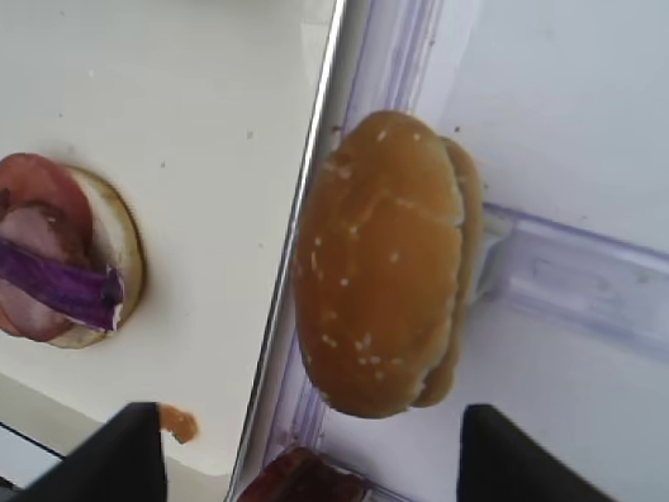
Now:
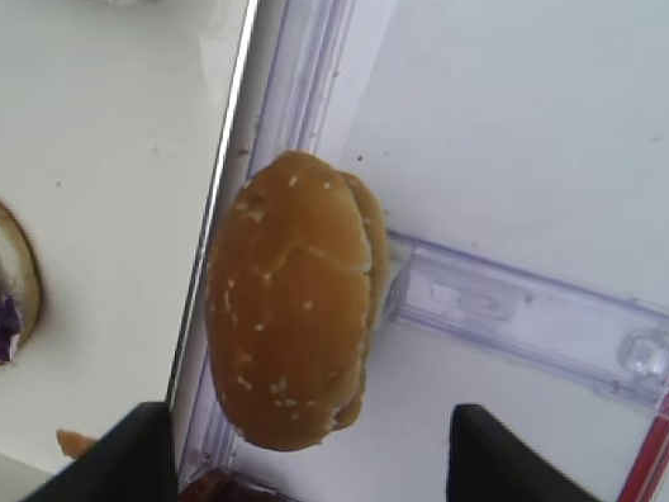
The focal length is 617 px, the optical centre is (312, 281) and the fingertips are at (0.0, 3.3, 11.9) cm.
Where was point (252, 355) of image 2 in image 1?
[337, 312]
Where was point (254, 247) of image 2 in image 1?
[340, 203]
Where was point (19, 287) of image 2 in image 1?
[124, 262]
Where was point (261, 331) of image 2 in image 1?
[346, 286]
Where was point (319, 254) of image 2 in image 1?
[407, 205]
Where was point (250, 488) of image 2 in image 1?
[337, 470]
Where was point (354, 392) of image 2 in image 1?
[443, 353]
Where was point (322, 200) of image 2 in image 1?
[411, 151]
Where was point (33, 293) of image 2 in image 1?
[137, 268]
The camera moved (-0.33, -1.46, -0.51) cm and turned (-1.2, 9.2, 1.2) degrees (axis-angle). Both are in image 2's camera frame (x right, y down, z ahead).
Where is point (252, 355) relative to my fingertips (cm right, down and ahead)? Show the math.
Match in image 1: (337, 312)
Lens distortion: small
With the camera's turn undone = (337, 312) rotated by (1.2, -9.2, -1.2) degrees = (238, 300)
Disparity in y = 300 − 355 = -55 px
Pixels from centre = 300 − 281 = 19 px
Depth = (focal length × move down − pixels from centre × move ahead) / disparity = (617 × (-1.46) − 19 × (-0.51)) / (-55) = (-900.82 − (-9.69)) / (-55) = -891.13 / (-55) = 16.2 cm
Right of the camera = (x − centre x) × depth / focal length = (252 − 312) × 16.2 / 617 = -1.6 cm
Down from the camera = (y − centre y) × depth / focal length = (355 − 281) × 16.2 / 617 = 1.9 cm
Offset = (right, down, depth) − fingertips = (-1.6, 1.9, 16.2) − (0.0, 3.3, 11.9) = (-1.6, -1.4, 4.3) cm
Would the fingertips close on that exact spot? no
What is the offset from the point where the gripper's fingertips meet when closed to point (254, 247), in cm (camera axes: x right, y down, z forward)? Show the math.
Match in image 1: (340, 203)
Lens distortion: small
With the camera's turn undone = (340, 203) rotated by (1.2, -9.2, -1.2) degrees = (239, 190)
Disparity in y = 190 − 247 = -57 px
Pixels from centre = 190 − 281 = -91 px
Depth = (focal length × move down − pixels from centre × move ahead) / disparity = (617 × (-1.46) − (-91) × (-0.51)) / (-57) = (-900.82 − 46.41) / (-57) = -947.23 / (-57) = 16.6 cm
Right of the camera = (x − centre x) × depth / focal length = (254 − 312) × 16.6 / 617 = -1.6 cm
Down from the camera = (y − centre y) × depth / focal length = (247 − 281) × 16.6 / 617 = -0.9 cm
Offset = (right, down, depth) − fingertips = (-1.6, -0.9, 16.6) − (0.0, 3.3, 11.9) = (-1.6, -4.2, 4.7) cm
Would the fingertips close on that exact spot? no
